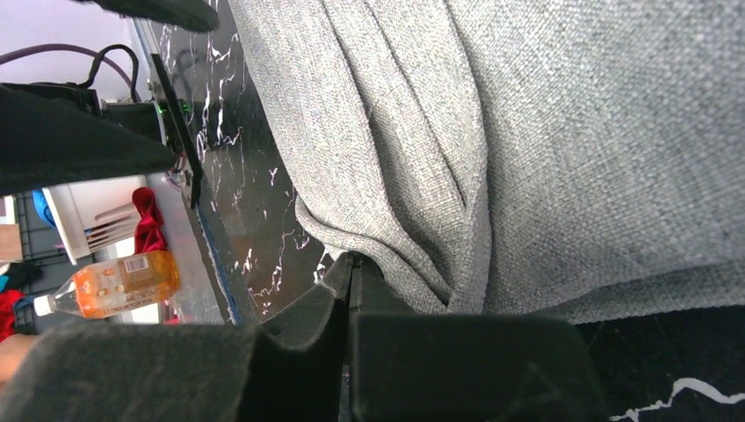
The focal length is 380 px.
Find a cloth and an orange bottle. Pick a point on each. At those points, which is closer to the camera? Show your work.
Cloth: pixel (151, 242), depth ~ 70.1 cm
Orange bottle: pixel (119, 285), depth ~ 63.0 cm
Depths: 63.0 < 70.1
Closer: orange bottle
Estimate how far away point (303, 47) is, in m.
0.146
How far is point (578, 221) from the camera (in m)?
0.083
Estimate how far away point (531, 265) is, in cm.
9.6
